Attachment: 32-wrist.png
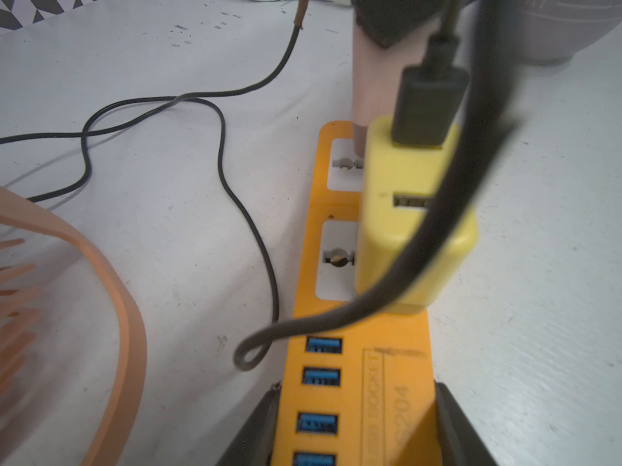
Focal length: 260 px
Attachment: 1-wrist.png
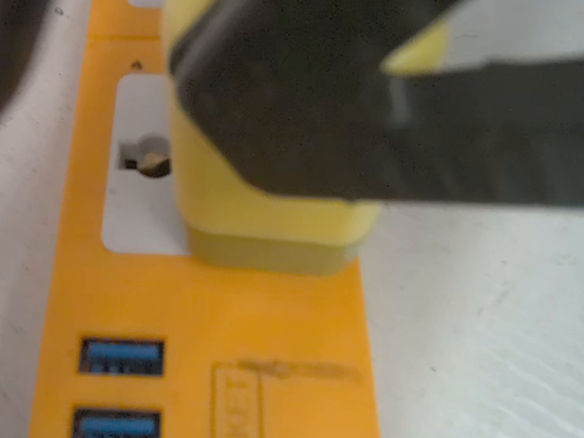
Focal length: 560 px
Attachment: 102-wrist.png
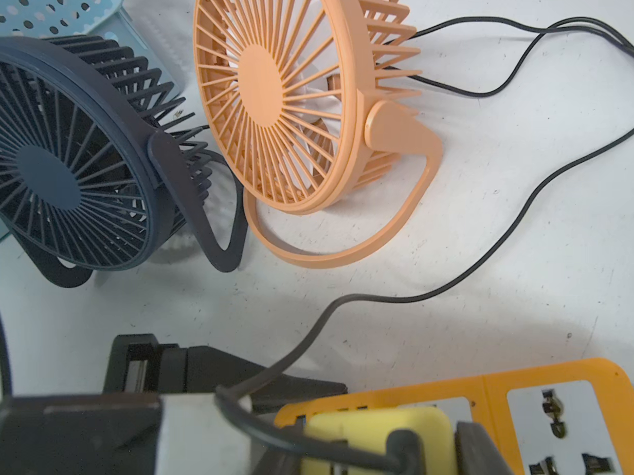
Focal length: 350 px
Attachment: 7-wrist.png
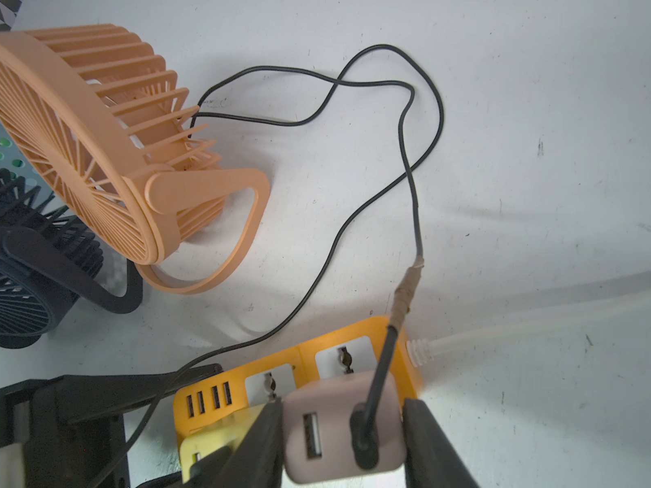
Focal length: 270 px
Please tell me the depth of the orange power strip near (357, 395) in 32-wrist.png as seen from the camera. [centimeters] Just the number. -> 8.4
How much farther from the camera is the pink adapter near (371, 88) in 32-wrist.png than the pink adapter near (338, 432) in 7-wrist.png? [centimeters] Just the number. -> 2.5
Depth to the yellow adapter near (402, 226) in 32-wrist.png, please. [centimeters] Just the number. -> 6.6
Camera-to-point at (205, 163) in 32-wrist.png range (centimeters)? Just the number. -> 18.7
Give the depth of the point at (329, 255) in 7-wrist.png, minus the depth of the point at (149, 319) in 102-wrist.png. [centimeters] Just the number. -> -6.7
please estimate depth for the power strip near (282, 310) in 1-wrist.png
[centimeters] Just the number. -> 9.1
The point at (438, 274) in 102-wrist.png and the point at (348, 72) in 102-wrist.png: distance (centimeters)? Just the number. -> 12.0
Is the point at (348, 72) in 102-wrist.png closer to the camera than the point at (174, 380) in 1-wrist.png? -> No.
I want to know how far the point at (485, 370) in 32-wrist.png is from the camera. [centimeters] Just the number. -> 11.2
